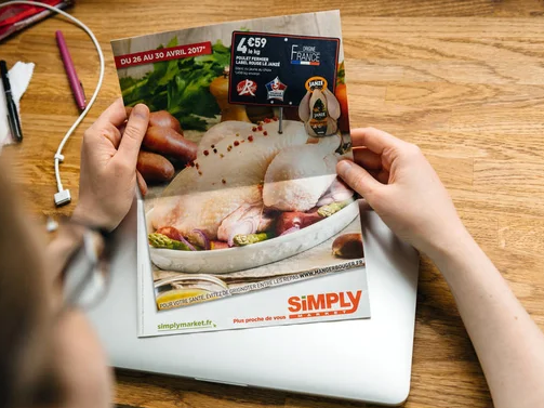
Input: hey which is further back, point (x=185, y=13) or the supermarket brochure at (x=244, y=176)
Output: I'd go with point (x=185, y=13).
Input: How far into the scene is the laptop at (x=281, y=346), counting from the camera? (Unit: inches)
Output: It's 30.5in away.
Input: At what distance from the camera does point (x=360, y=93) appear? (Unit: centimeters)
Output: About 88.9cm.
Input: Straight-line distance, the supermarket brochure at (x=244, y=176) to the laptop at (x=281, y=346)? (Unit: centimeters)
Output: roughly 15.3cm
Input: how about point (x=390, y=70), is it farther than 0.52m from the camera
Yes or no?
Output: Yes
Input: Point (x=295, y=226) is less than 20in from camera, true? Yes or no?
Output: No
